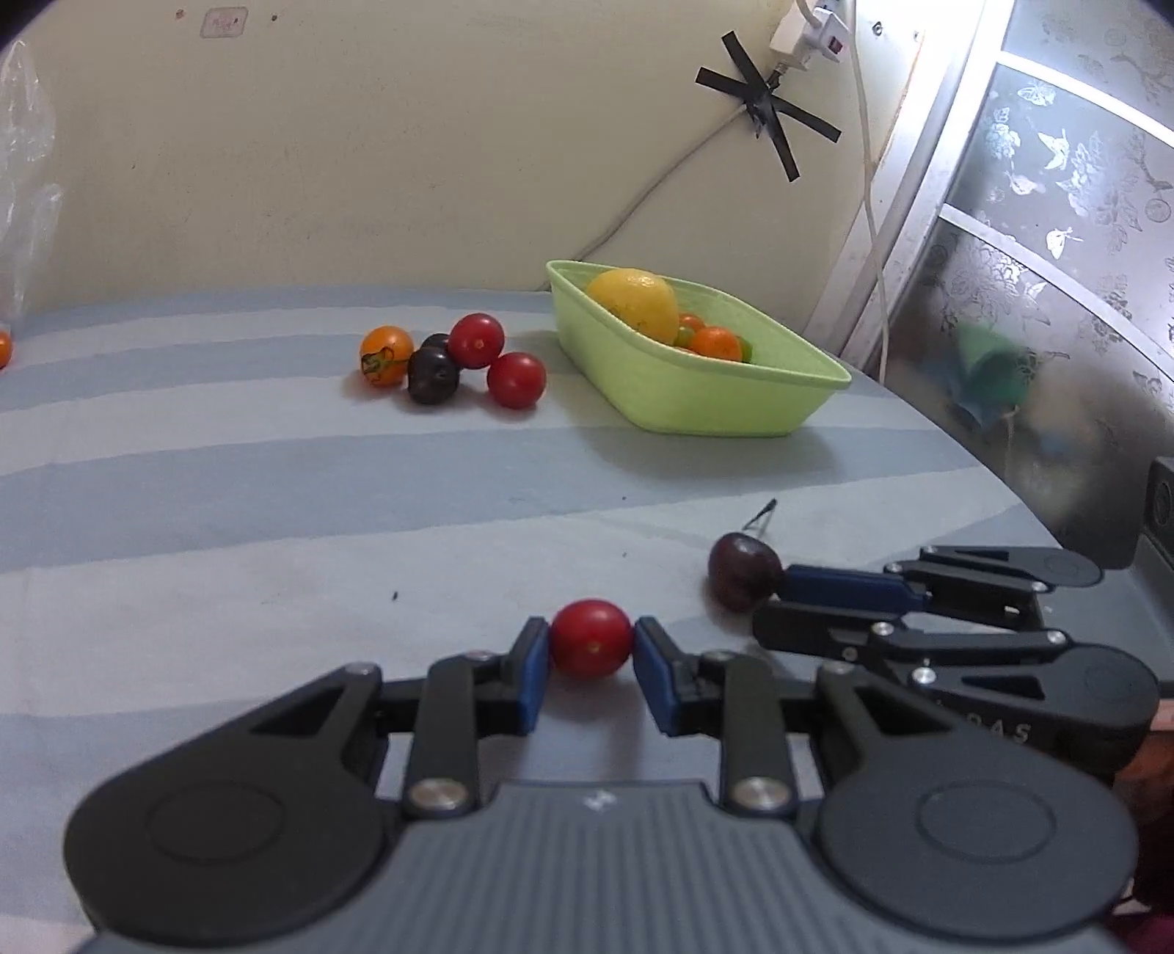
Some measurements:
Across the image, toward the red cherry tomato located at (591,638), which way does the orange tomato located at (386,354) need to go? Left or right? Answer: right
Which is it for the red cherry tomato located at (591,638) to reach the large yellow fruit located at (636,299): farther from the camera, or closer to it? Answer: farther
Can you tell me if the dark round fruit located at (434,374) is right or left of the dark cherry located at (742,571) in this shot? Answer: left
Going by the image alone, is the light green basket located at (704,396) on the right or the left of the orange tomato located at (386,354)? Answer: right
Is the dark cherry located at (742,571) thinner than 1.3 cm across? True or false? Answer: false
